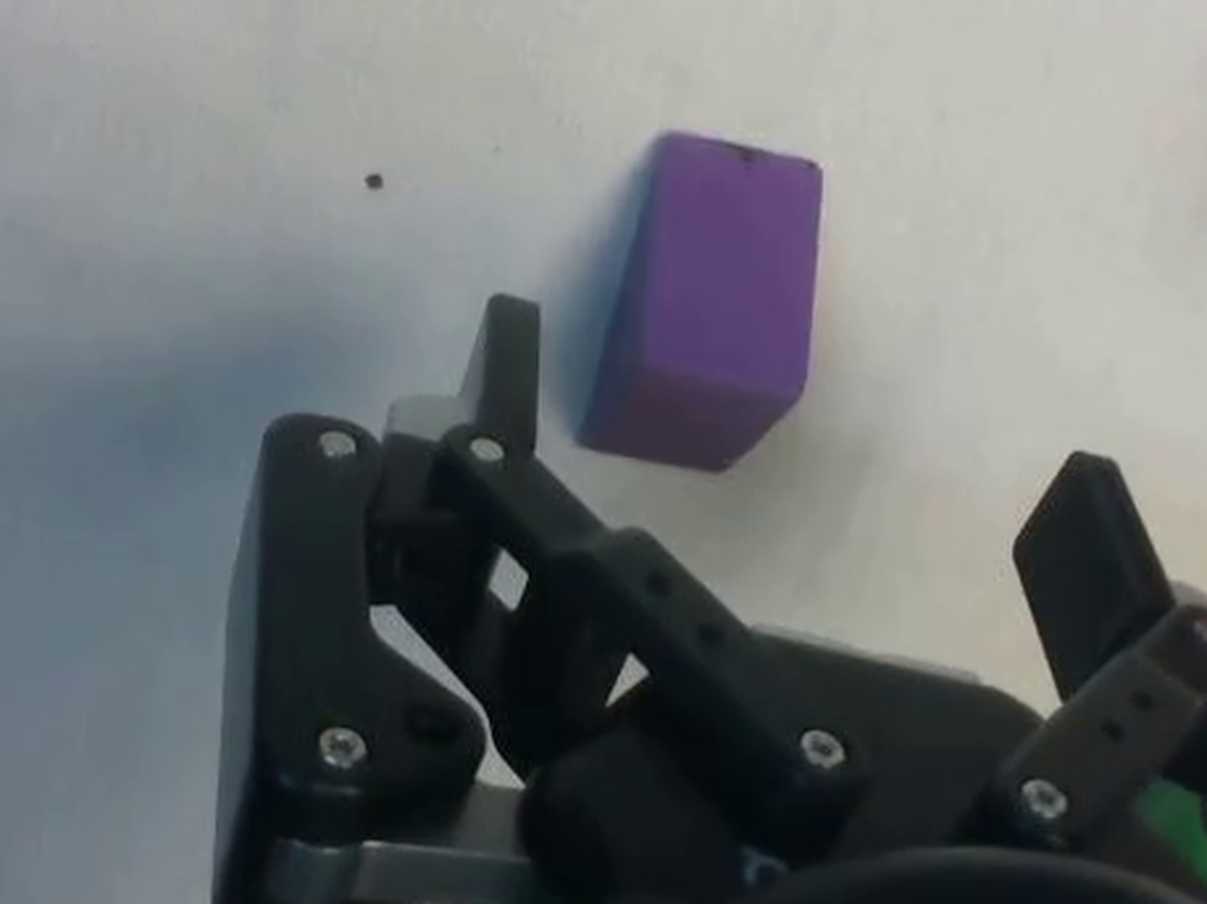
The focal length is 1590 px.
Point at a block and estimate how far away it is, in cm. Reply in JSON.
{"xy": [703, 300], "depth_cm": 25.6}
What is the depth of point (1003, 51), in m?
0.262
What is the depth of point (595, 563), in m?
0.160
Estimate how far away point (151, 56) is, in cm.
24.9
